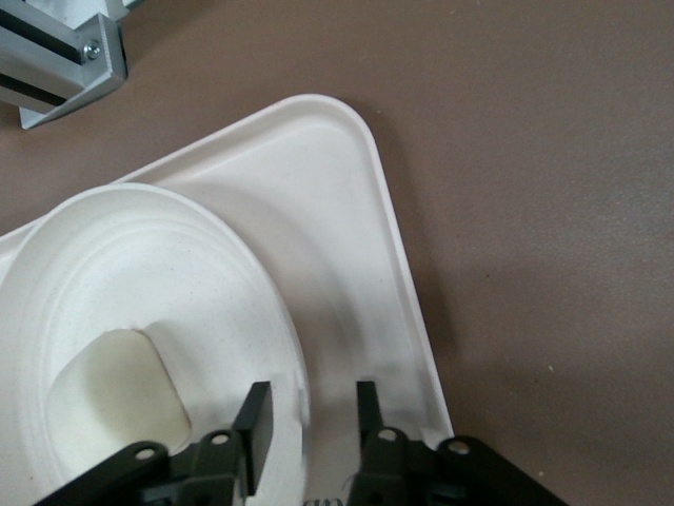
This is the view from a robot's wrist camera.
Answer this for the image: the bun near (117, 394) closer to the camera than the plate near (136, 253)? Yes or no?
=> Yes
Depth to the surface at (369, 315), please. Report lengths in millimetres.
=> 165 mm
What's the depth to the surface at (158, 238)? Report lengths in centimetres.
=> 19 cm
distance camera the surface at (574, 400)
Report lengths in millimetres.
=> 140 mm
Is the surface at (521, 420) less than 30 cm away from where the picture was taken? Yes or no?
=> Yes
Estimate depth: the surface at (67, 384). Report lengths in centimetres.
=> 17 cm
